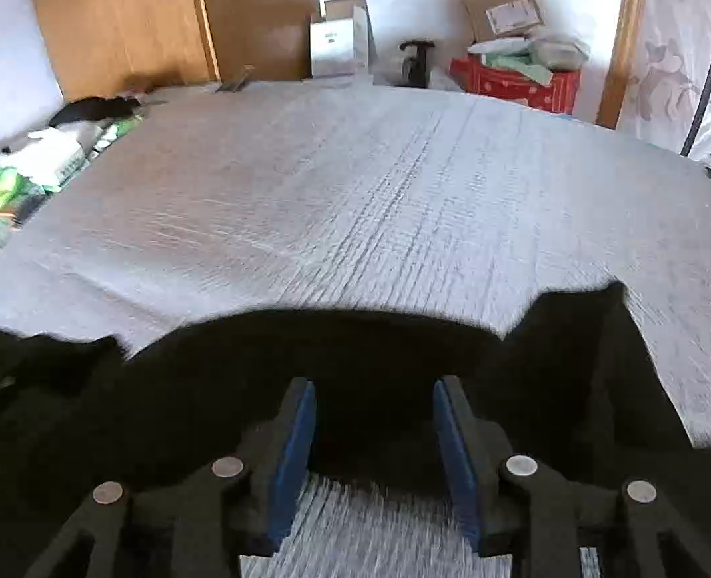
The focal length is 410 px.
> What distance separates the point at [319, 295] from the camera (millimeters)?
about 231 millimeters
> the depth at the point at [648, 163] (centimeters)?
about 31.0 centimeters
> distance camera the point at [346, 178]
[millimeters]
about 305 millimeters
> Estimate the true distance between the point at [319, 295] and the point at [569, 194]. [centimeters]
about 20.2 centimeters
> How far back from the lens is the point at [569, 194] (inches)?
about 10.9 inches
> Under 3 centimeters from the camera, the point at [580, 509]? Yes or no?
no
